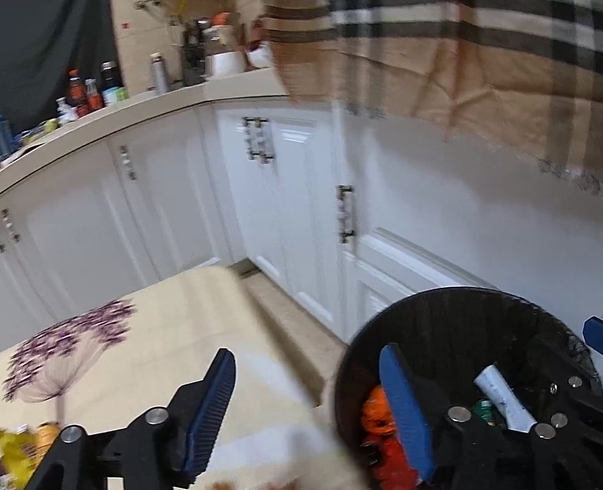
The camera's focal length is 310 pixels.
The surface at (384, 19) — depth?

11.3 in

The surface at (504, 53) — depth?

7.9 in

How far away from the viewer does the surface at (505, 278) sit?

13.9 in

